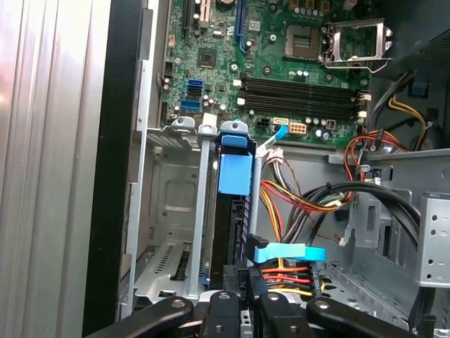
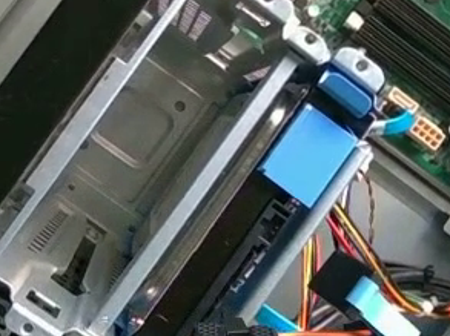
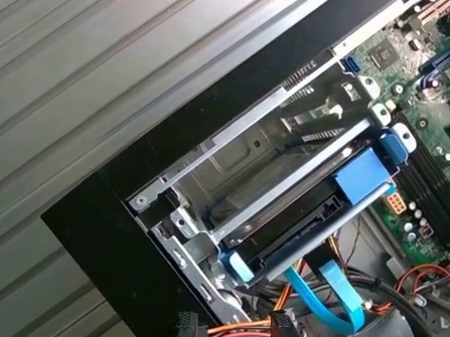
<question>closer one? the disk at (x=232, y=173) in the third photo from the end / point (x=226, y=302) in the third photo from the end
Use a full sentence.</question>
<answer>Between point (x=226, y=302) in the third photo from the end and the disk at (x=232, y=173) in the third photo from the end, the nearer to the camera turns out to be point (x=226, y=302) in the third photo from the end.</answer>
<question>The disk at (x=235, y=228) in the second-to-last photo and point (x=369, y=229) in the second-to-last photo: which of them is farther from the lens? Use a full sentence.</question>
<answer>For the disk at (x=235, y=228) in the second-to-last photo versus point (x=369, y=229) in the second-to-last photo, the deeper object is point (x=369, y=229) in the second-to-last photo.</answer>
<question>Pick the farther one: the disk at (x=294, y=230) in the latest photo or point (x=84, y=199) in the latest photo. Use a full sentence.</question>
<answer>Between the disk at (x=294, y=230) in the latest photo and point (x=84, y=199) in the latest photo, the greater distance from the camera belongs to the disk at (x=294, y=230) in the latest photo.</answer>
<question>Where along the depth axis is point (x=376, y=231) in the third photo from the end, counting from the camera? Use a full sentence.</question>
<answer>In camera coordinates, point (x=376, y=231) in the third photo from the end has a depth of 0.295m.</answer>
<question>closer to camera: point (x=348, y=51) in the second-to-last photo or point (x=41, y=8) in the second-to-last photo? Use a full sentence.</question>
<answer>For point (x=348, y=51) in the second-to-last photo versus point (x=41, y=8) in the second-to-last photo, closer to the camera is point (x=348, y=51) in the second-to-last photo.</answer>
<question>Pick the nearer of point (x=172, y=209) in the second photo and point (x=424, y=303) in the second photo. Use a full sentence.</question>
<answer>Checking point (x=172, y=209) in the second photo against point (x=424, y=303) in the second photo, the one with less depth is point (x=172, y=209) in the second photo.</answer>
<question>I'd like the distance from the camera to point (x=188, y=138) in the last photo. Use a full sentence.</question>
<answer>Along the camera's viewing axis, point (x=188, y=138) in the last photo is 0.192m out.</answer>
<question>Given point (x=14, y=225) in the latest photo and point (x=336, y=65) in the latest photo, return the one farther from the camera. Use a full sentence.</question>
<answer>Seen from the camera, of point (x=14, y=225) in the latest photo and point (x=336, y=65) in the latest photo the further one is point (x=14, y=225) in the latest photo.</answer>
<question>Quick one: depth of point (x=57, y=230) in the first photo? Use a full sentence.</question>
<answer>Point (x=57, y=230) in the first photo has a depth from the camera of 0.336m.</answer>
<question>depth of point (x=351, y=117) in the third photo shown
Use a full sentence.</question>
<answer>The estimated depth of point (x=351, y=117) in the third photo shown from the camera is 0.246m.</answer>
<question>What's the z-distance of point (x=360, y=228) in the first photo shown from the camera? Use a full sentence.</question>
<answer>Measured from the camera, point (x=360, y=228) in the first photo shown is 0.295m away.</answer>
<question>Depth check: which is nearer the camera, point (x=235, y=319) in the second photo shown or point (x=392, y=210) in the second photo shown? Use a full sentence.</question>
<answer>In the comparison between point (x=235, y=319) in the second photo shown and point (x=392, y=210) in the second photo shown, the closer to the camera is point (x=235, y=319) in the second photo shown.</answer>
